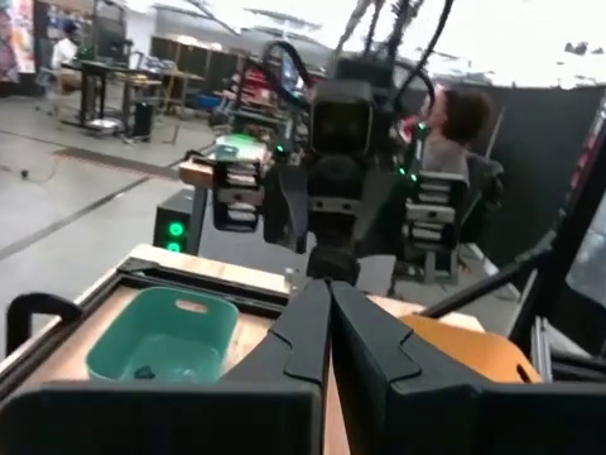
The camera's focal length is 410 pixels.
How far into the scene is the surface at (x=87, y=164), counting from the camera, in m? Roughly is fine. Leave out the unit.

4.47

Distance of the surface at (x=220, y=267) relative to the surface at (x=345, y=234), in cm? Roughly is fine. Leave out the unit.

60

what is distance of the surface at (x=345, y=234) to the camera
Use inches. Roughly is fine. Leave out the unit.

12

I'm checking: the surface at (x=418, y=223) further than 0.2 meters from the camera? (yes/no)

Yes.

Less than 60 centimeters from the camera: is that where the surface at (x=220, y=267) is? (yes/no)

No.

